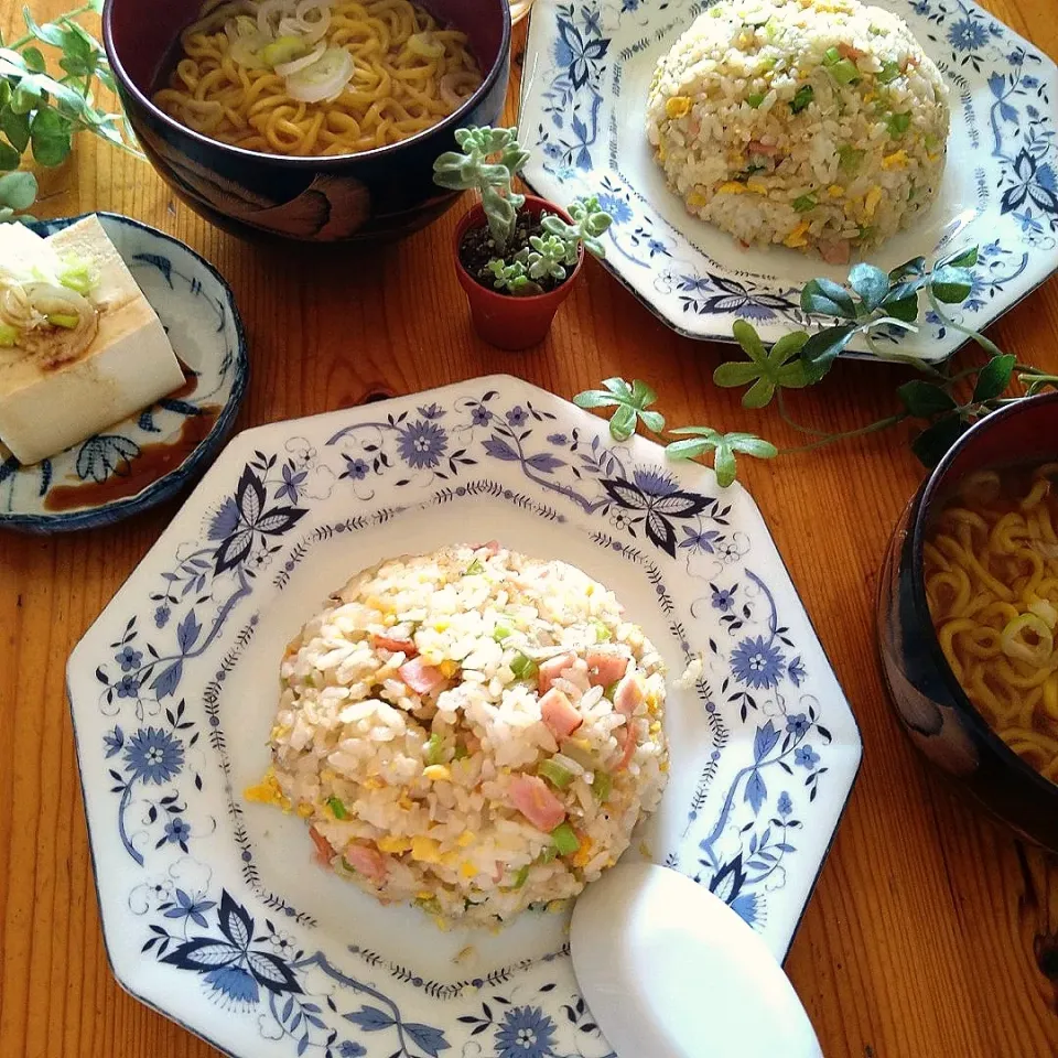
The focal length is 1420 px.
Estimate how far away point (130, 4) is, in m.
0.462
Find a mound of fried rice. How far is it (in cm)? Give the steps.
Position in the image: (468, 732)
Opposite edges: (273, 745), (660, 719)
Apparent size = sqrt((660 - 273)^2 + (745 - 719)^2) = 388 px
Real size: about 11.2 cm
Distance from the camera = focal length * real size / apparent size = 1420 * 11.2 / 388 = 41.0 cm
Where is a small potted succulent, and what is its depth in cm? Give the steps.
Position in the image: (513, 239)
Opposite edges: (484, 129), (541, 338)
Apparent size = sqrt((541 - 484)^2 + (338 - 129)^2) = 217 px
Real size: about 7.2 cm
Distance from the camera = focal length * real size / apparent size = 1420 * 7.2 / 217 = 47.1 cm
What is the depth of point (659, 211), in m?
0.523
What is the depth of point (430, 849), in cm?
40.1
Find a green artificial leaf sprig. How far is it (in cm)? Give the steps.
Position in the image: (692, 440)
Opposite edges: (578, 393), (772, 457)
Apparent size = sqrt((772 - 578)^2 + (457 - 393)^2) = 204 px
Real size: about 6.6 cm
Distance from the camera = focal length * real size / apparent size = 1420 * 6.6 / 204 = 45.9 cm
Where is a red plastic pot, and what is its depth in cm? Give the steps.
Position in the image: (509, 308)
Opposite edges: (516, 349), (526, 195)
Apparent size = sqrt((526 - 516)^2 + (349 - 195)^2) = 154 px
Real size: about 5.3 cm
Distance from the camera = focal length * real size / apparent size = 1420 * 5.3 / 154 = 48.9 cm
